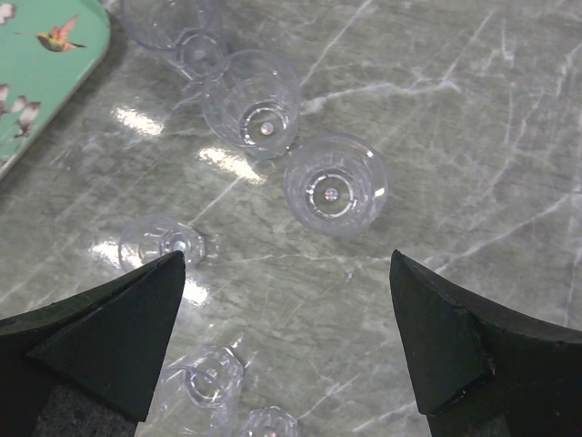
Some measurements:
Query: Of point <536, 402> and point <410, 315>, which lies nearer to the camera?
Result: point <536, 402>
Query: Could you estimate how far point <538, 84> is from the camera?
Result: around 371 mm
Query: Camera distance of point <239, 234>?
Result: around 379 mm
